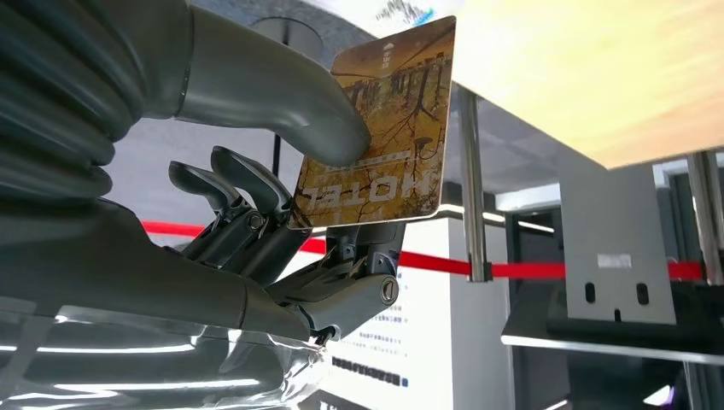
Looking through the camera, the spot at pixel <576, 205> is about 93.6 centimetres away.
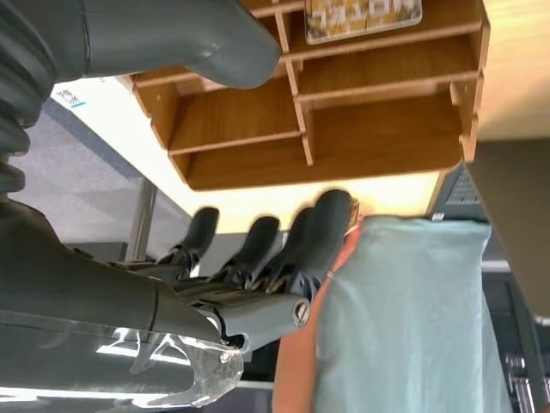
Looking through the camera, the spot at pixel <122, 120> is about 43.3 centimetres away.
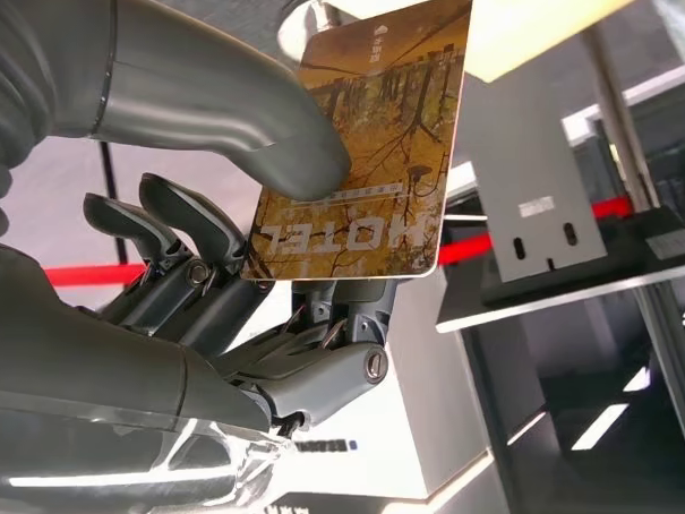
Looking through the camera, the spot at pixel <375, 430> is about 297.6 centimetres away.
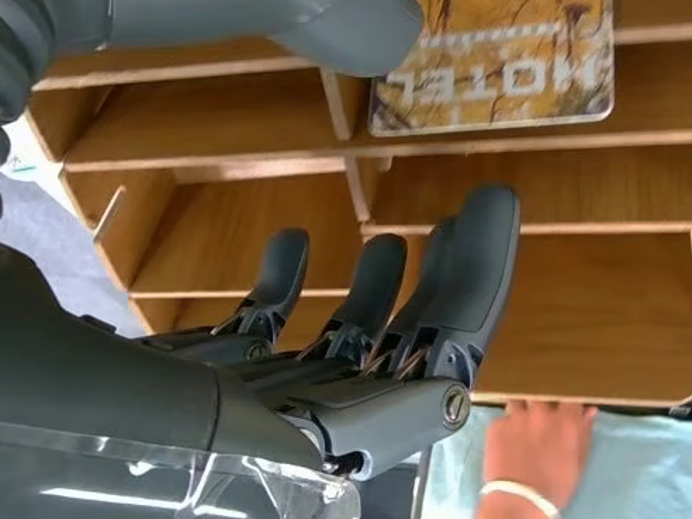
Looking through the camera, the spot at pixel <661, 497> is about 47.7 centimetres away.
